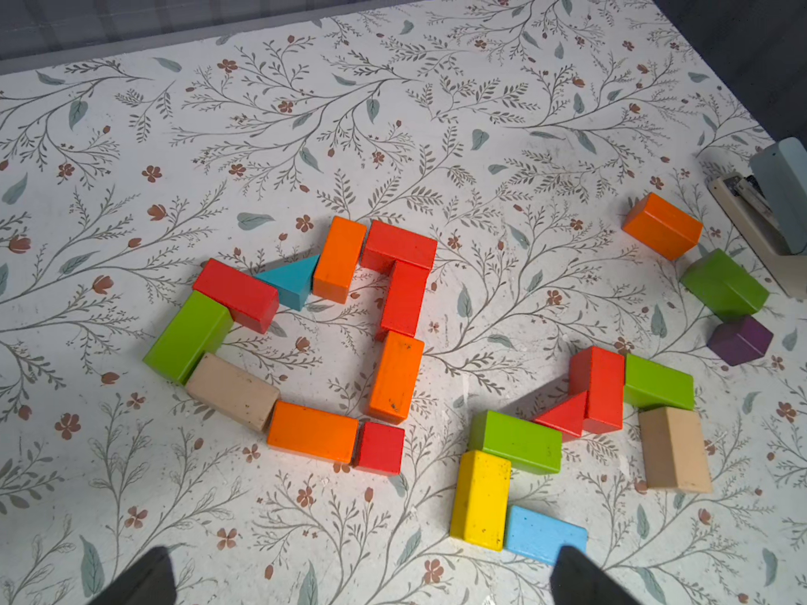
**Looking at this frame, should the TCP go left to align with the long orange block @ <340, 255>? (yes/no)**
yes

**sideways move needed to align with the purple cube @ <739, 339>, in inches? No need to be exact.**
13 in right

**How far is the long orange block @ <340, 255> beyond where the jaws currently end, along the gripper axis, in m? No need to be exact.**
0.25 m

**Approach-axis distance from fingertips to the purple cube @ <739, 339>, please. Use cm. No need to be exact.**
25 cm

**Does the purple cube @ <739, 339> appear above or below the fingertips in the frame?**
above

